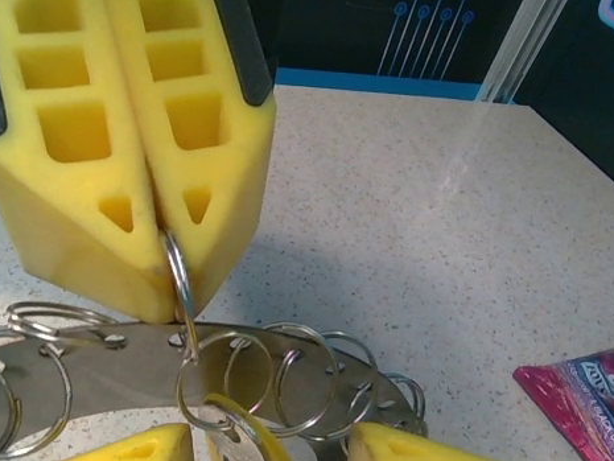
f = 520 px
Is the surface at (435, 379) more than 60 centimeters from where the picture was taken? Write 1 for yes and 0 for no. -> 0
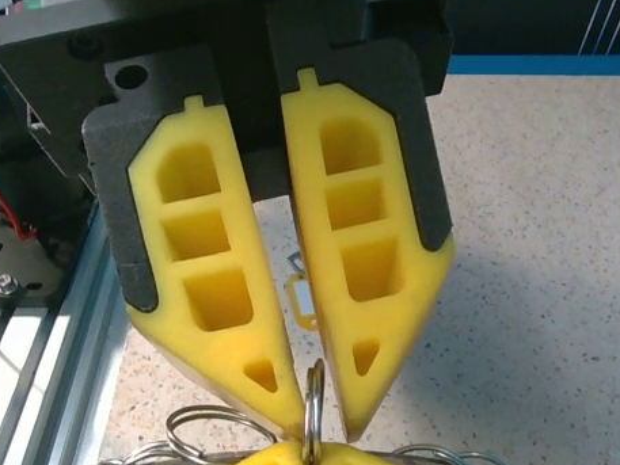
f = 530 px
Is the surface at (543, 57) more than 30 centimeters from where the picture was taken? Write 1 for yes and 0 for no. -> 1
